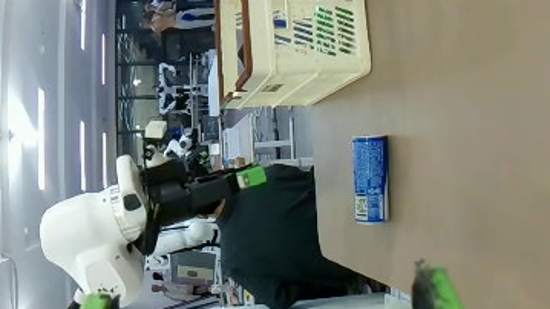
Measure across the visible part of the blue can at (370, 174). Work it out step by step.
Physical size ~ 13.1 cm
Edges: (370, 136), (370, 222)
Size in pixels = 222 - 136 = 86 px
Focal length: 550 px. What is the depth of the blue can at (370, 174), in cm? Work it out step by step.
Distance from the camera = focal length * physical size / size in pixels = 550 * 13.1 / 86 = 83.8 cm
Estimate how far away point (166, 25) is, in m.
5.14
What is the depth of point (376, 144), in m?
0.81
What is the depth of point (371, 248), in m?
0.92
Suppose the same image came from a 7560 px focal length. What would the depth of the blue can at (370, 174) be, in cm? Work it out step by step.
Distance from the camera = focal length * physical size / size in pixels = 7560 * 13.1 / 86 = 1151.6 cm
